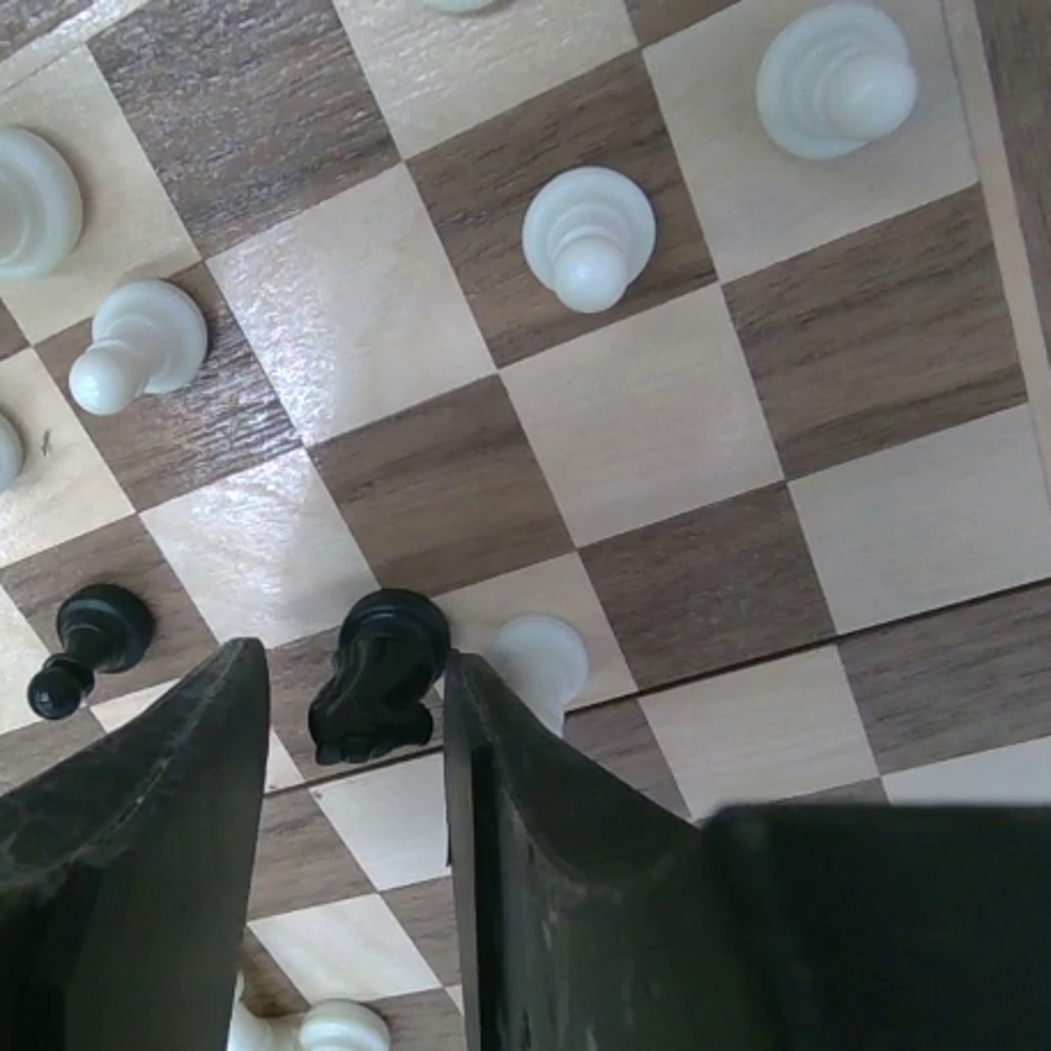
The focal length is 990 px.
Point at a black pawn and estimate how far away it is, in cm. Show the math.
Position in the image: (88, 640)
Endpoints: (28, 688), (143, 600)
Size in pixels = sqrt((143 - 28)^2 + (688 - 600)^2) = 145 px
Real size: about 2.3 cm
Distance = focal length * real size / size in pixels = 990 * 2.3 / 145 = 15.7 cm
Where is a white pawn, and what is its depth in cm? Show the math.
Position in the image: (543, 665)
Endpoints: (505, 623), (579, 696)
Size in pixels = sqrt((579 - 505)^2 + (696 - 623)^2) = 104 px
Real size: about 1.6 cm
Distance = focal length * real size / size in pixels = 990 * 1.6 / 104 = 15.2 cm
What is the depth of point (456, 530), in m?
0.149
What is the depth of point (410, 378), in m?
0.138
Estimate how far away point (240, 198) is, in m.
0.129
